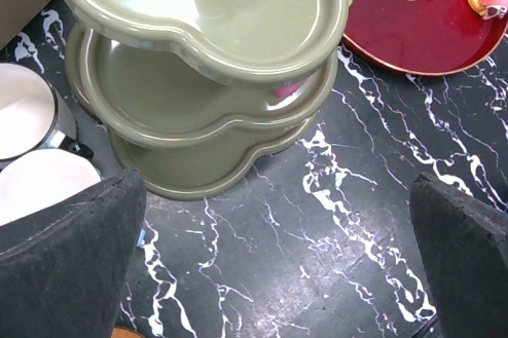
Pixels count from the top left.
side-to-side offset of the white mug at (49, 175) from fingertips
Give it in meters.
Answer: left by 0.182 m
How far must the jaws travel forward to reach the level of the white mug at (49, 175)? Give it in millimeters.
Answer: approx. 110 mm
